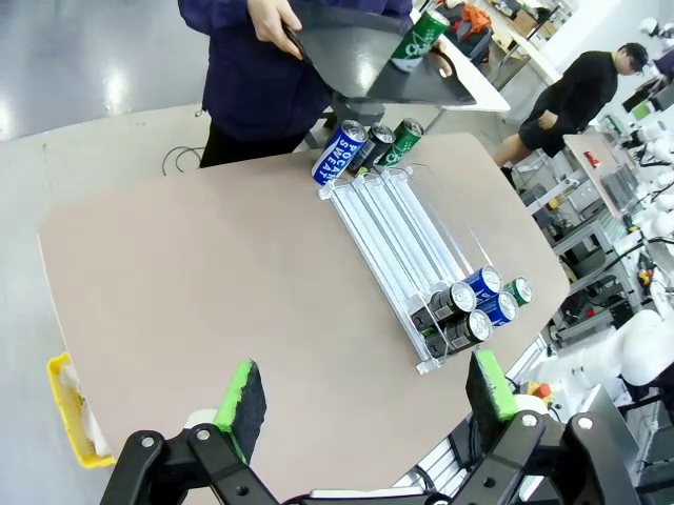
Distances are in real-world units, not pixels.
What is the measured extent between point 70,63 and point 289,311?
2105 mm

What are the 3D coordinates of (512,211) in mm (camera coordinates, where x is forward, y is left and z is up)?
(1029, -512, 131)

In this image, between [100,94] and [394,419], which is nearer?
[394,419]

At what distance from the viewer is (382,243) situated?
0.715 metres

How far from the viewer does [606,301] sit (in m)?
2.215

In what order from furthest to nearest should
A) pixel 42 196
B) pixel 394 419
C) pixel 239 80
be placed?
pixel 42 196 → pixel 239 80 → pixel 394 419

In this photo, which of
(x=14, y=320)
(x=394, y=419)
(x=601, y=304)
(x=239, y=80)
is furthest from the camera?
(x=601, y=304)

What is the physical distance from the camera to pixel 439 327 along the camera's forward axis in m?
0.597

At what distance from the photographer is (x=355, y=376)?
572mm

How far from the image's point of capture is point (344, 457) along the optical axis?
50.2 cm

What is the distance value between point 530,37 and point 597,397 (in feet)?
11.518

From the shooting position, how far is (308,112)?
819 millimetres

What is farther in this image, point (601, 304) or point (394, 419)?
point (601, 304)

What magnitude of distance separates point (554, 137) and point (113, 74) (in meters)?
2.569

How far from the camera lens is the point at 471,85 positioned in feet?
4.600

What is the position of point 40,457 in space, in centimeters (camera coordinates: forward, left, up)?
(85.5, 98.3, -66.5)

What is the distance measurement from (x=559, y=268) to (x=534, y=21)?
3163 millimetres

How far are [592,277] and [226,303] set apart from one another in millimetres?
2306

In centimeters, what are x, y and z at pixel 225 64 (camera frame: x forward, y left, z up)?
(66.4, 21.8, 37.8)

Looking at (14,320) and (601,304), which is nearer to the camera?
(14,320)

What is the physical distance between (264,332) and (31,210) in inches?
53.13

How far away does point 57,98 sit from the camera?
4.770 feet

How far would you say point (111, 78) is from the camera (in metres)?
1.662
